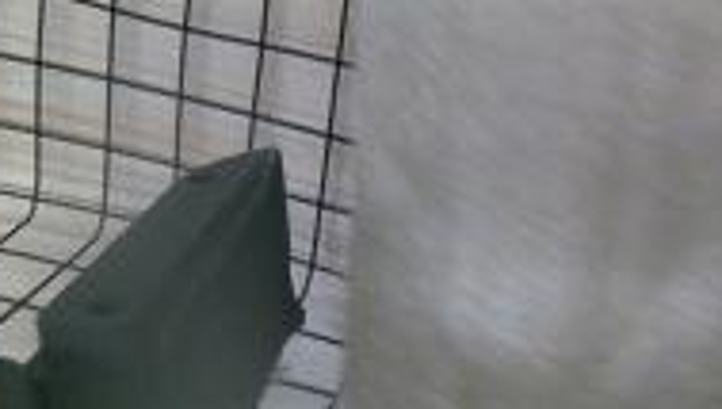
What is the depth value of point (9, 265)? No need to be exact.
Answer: 18 centimetres
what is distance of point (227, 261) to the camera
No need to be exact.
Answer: 8 centimetres
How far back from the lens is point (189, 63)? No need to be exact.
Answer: 15 centimetres
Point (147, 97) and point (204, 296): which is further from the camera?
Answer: point (147, 97)
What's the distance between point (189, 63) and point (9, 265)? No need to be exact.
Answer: 6 centimetres
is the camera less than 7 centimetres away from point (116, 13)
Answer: no
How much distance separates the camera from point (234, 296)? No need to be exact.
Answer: 9 centimetres
